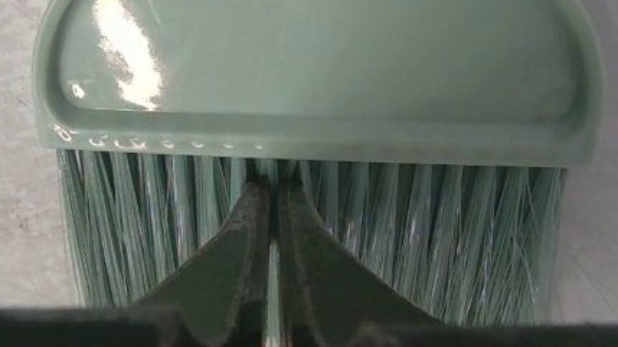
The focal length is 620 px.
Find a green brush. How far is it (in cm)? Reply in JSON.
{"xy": [319, 28], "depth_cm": 12.7}
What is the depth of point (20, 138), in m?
0.151
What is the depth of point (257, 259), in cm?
9.5
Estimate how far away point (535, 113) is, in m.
0.132
